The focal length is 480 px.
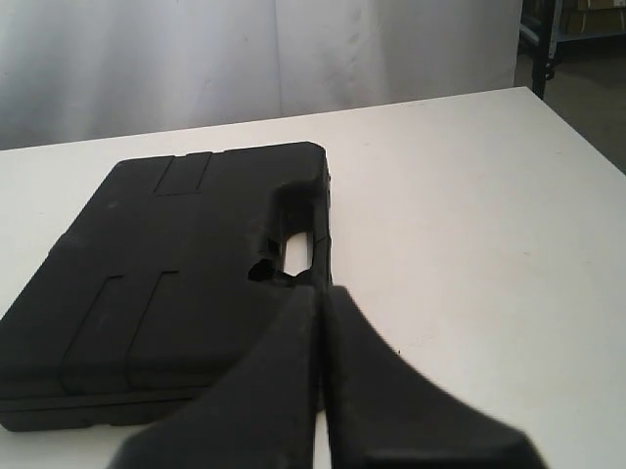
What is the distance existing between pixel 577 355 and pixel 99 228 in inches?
14.29

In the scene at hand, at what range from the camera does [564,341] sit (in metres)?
0.324

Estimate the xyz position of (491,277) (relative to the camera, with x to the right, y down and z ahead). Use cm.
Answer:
(14.0, 5.0, 37.9)

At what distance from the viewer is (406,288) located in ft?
1.243

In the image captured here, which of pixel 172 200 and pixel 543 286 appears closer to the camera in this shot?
pixel 543 286

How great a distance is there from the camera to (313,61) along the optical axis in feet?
2.560

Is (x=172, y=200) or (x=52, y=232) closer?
(x=172, y=200)

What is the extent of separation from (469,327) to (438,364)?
0.132 ft

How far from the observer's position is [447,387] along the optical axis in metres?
0.305

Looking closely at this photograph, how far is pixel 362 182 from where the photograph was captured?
515mm

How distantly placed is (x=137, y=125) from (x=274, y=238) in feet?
1.848

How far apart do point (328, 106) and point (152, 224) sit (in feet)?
1.619

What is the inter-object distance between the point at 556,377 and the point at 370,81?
0.593 metres

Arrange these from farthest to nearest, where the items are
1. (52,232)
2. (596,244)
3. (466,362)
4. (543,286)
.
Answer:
(52,232), (596,244), (543,286), (466,362)

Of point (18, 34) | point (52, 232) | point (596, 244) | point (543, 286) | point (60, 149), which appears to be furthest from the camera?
point (18, 34)

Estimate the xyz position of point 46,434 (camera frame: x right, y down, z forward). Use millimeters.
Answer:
(-168, 139, 307)

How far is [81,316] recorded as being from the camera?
12.27 inches

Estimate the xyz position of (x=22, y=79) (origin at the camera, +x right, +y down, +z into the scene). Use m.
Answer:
(-0.469, -0.217, 0.787)

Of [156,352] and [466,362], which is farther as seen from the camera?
[466,362]

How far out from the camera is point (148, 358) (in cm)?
27.7

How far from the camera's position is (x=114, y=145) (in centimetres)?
65.8

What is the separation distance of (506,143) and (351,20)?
0.337 m

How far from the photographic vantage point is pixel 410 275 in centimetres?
39.1
